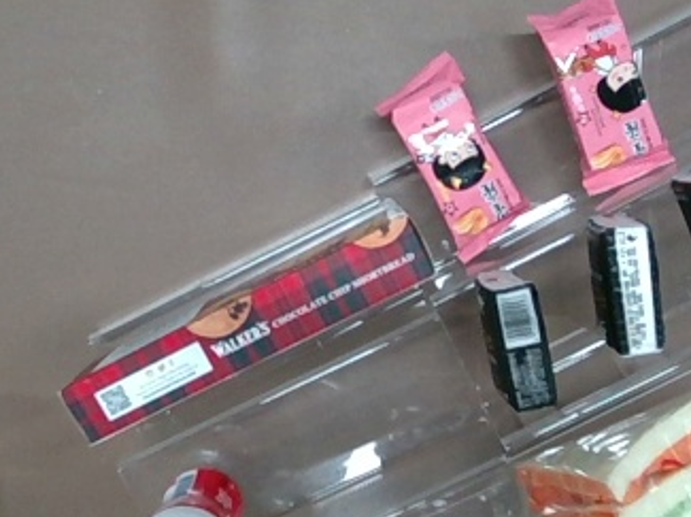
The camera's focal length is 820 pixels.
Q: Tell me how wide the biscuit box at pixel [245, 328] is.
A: In reality, the biscuit box at pixel [245, 328] is 4.0 cm wide.
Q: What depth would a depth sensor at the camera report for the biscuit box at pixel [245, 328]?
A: Measured from the camera, the biscuit box at pixel [245, 328] is 49.3 cm away.
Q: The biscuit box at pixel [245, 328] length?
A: The estimated length of the biscuit box at pixel [245, 328] is 23.6 cm.
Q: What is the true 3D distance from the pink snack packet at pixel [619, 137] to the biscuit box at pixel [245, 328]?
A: The pink snack packet at pixel [619, 137] and the biscuit box at pixel [245, 328] sit about 26.3 cm from each other.
